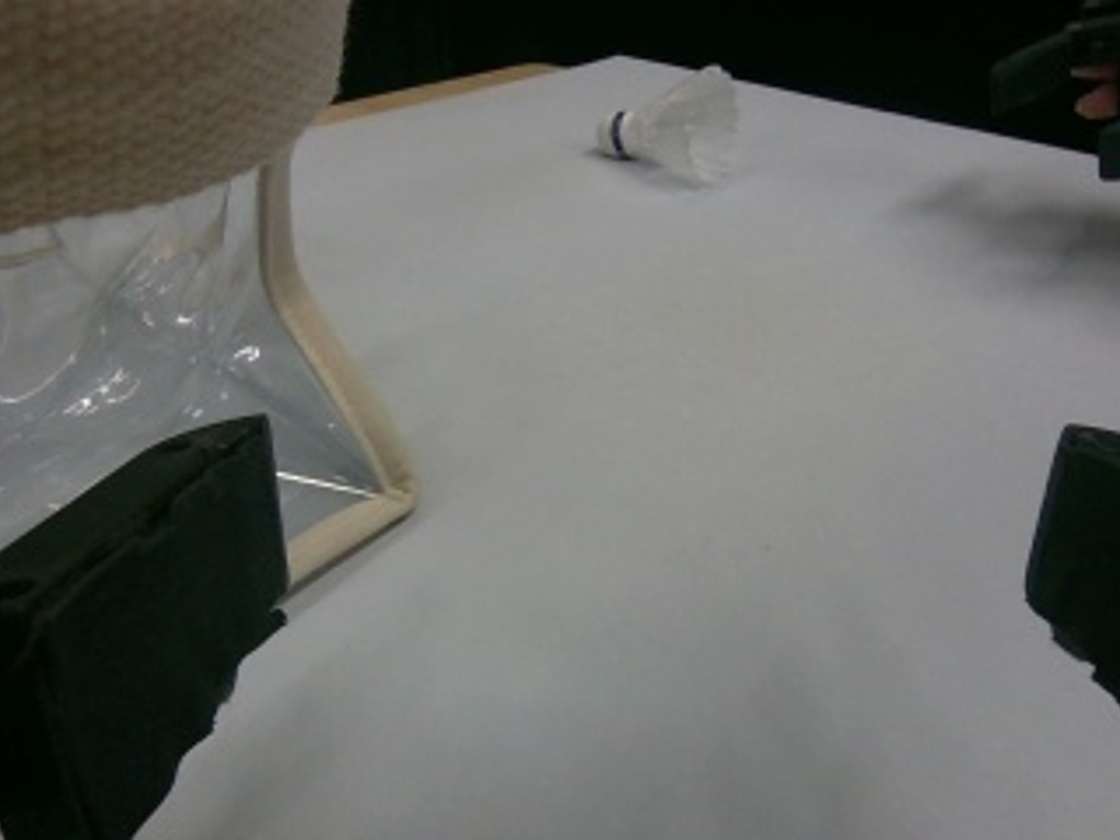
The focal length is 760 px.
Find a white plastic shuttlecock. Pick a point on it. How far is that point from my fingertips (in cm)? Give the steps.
Where the fingertips would meet: at (649, 471), depth ~ 11.4 cm
White plastic shuttlecock: at (680, 131), depth ~ 44.4 cm
Forward = object depth - fingertip depth = 44.4 - 11.4 = 33.0 cm
Right of the fingertips ~ 4.6 cm
Down from the fingertips ~ -17.7 cm
Total distance = sqrt(forward**2 + right**2 + down**2) = sqrt(33.0**2 + 4.6**2 + (-17.7)**2) = 37.7 cm
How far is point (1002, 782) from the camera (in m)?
0.156
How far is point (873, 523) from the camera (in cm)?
21.6
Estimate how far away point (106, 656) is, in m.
0.060
